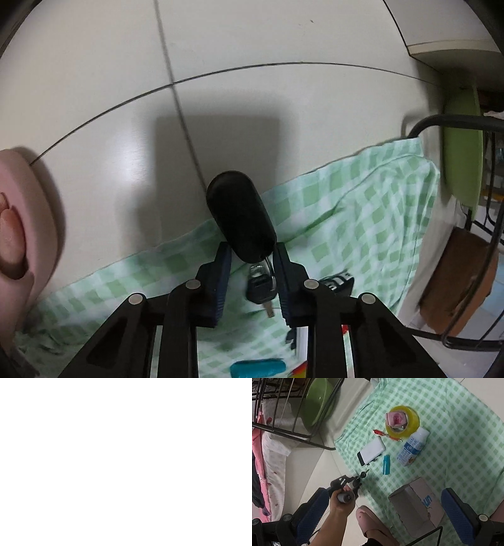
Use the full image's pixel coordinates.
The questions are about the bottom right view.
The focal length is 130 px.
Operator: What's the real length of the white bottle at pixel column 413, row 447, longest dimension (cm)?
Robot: Around 12.9 cm
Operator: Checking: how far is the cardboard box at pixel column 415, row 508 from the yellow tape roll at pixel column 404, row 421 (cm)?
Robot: Around 28.8 cm
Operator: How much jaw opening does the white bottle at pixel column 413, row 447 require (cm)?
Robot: Around 5.3 cm
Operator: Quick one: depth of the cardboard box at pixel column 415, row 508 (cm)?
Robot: Around 40.0 cm
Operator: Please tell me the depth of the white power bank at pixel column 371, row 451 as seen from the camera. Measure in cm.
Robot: Around 52.7 cm
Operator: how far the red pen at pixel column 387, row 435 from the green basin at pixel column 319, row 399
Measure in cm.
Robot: Around 62.3 cm
